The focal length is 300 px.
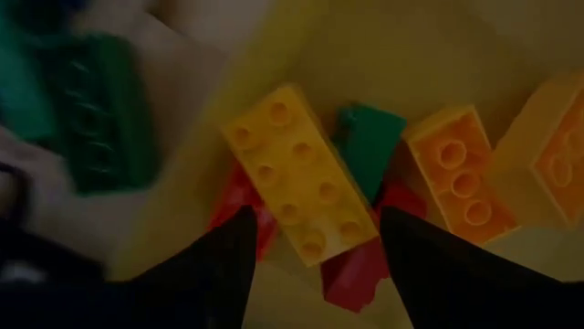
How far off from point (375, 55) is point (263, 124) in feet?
0.25

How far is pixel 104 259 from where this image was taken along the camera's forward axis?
0.587 ft

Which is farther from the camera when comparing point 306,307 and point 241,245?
point 306,307

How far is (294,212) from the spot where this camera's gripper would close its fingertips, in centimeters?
1.0

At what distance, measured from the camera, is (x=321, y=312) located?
0.18m

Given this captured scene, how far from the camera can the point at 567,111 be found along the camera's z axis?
11.6 cm

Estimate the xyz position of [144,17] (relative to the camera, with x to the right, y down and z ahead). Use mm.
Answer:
(-67, -67, 132)

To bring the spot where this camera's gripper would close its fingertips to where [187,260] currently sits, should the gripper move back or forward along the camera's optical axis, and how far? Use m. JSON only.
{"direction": "back", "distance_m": 0.046}

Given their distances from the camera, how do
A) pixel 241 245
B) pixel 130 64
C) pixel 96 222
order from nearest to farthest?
pixel 241 245 < pixel 130 64 < pixel 96 222

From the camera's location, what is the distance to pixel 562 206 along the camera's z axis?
11.4cm

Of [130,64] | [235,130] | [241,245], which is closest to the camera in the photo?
[241,245]

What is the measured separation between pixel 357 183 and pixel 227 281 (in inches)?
2.73

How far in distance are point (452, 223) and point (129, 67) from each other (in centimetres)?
16.4

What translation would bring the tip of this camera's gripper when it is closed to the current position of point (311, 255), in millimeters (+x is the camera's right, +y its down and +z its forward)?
(-3, 15, 3)

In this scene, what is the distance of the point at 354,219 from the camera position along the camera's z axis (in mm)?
109

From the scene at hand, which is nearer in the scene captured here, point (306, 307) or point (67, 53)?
point (67, 53)

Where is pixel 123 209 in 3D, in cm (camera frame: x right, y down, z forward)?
(-9.8, 2.5, 16.9)

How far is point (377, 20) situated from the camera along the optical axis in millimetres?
142

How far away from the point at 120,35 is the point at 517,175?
0.590 feet

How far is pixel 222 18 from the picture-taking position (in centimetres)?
14.4

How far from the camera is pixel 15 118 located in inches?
5.03

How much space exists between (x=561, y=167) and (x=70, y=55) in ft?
0.66

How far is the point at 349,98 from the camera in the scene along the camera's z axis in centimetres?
15.2

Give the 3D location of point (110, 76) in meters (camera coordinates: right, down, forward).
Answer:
(-0.077, -0.038, 0.123)

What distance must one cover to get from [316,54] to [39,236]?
190 millimetres

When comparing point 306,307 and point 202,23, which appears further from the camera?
point 306,307

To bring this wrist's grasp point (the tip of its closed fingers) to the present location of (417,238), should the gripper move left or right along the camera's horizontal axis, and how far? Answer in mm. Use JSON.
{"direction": "right", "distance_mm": 23}
